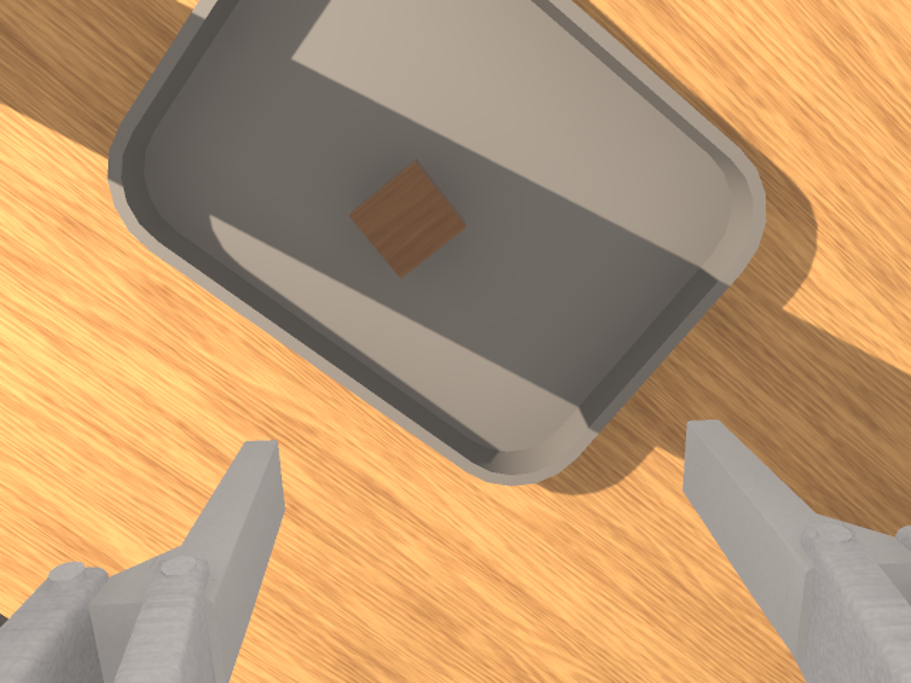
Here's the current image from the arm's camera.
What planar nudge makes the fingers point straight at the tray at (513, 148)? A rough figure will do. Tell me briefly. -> 1in right and 2in up in the gripper frame.
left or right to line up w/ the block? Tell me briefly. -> That's left.
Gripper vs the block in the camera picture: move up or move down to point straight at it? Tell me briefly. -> Head up to aim at the block.
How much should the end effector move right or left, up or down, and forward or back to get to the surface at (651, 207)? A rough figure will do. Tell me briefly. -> Go 4in right, 1in up and 8in forward.
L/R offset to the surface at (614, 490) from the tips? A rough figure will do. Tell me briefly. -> Best guess: 3in right.
